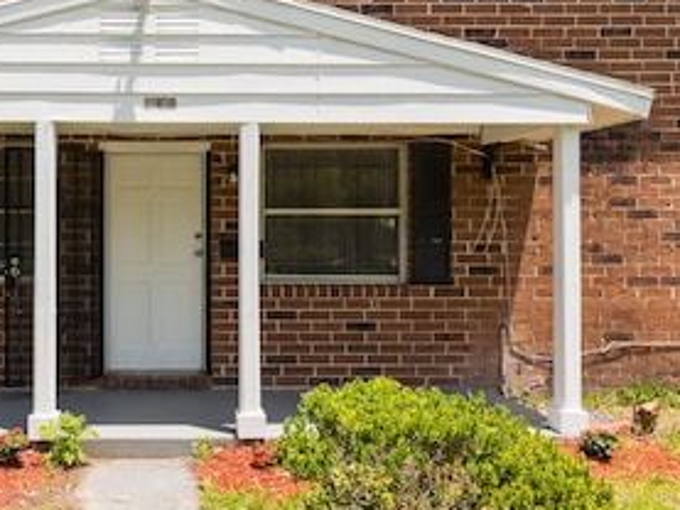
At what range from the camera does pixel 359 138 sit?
8.14 metres

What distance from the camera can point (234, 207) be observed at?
310 inches

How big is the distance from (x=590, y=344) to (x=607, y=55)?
2.82 meters

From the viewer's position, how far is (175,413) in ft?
22.4

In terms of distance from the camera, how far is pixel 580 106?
6629 millimetres

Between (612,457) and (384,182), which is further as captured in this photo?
(384,182)

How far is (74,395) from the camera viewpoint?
7161 mm

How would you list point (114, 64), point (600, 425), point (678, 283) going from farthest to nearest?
point (678, 283) > point (600, 425) > point (114, 64)

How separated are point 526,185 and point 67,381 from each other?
4.84 m

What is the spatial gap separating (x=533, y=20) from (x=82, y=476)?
6.00 meters

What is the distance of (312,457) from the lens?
155 inches

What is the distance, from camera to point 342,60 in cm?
619

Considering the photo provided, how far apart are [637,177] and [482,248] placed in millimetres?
1654

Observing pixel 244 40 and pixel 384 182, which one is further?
pixel 384 182

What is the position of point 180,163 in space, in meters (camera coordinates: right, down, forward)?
(-1.56, -0.90, 7.82)

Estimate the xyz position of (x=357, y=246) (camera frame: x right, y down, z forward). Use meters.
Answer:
(0.14, -0.09, 8.27)

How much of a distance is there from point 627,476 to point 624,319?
2797 millimetres

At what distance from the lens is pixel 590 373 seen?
28.5 feet

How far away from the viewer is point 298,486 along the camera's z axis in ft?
18.3

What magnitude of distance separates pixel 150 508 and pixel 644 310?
560 cm

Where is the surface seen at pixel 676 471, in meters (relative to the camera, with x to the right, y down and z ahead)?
(2.31, 1.53, 6.42)

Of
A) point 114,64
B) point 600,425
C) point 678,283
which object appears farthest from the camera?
point 678,283
